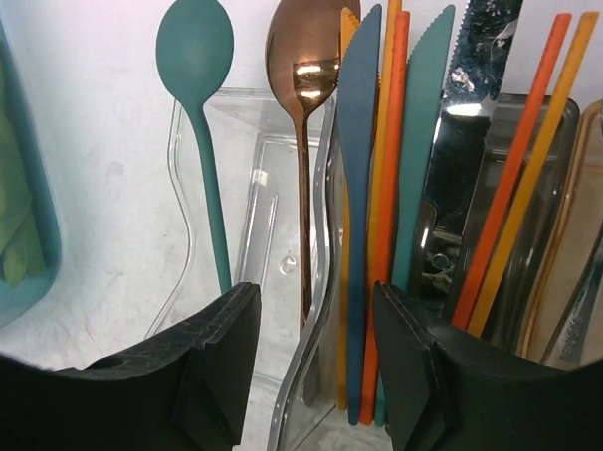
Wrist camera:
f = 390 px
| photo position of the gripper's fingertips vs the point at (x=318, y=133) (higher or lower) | lower |
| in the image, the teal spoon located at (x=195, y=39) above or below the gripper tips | above |
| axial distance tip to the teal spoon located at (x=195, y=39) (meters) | 0.089 |
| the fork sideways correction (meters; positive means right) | +0.099 |
